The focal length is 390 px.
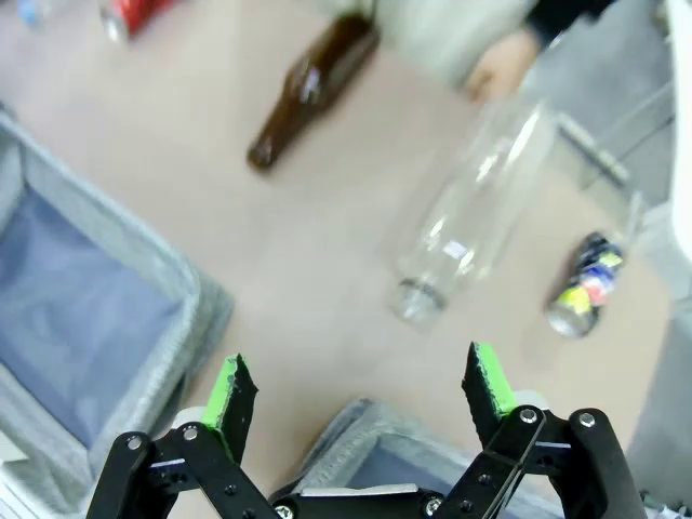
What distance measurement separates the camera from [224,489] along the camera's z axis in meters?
0.08

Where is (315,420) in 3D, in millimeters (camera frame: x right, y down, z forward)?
(-26, 127, 311)

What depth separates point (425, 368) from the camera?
1.099 feet

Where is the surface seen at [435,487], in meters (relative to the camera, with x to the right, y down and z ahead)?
(0.077, 0.192, 0.300)

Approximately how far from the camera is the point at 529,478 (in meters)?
0.33

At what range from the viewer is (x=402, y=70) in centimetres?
39.5

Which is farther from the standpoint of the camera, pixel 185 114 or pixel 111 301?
pixel 185 114

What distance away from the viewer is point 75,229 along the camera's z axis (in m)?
0.30

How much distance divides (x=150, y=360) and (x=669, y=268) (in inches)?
29.08

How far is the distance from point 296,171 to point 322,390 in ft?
0.64

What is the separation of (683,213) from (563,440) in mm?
617

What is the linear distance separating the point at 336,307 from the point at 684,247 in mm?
549

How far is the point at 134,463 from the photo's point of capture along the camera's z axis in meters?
0.09

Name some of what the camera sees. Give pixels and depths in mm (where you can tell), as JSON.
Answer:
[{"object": "dark can", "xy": [584, 285], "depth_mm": 330}, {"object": "clear bottle", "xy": [476, 205]}]

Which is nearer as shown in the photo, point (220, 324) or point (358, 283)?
point (220, 324)

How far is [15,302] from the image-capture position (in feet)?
0.91

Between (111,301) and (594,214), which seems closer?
(111,301)

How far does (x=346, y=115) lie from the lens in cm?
37.2
